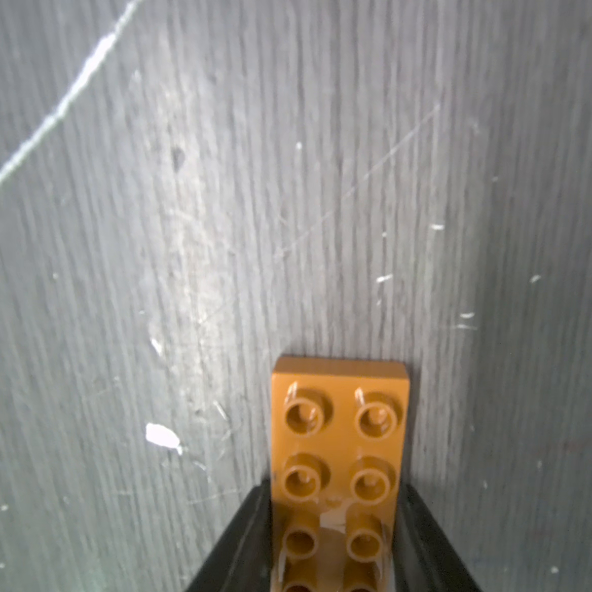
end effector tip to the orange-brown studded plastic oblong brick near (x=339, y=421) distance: 3 cm.
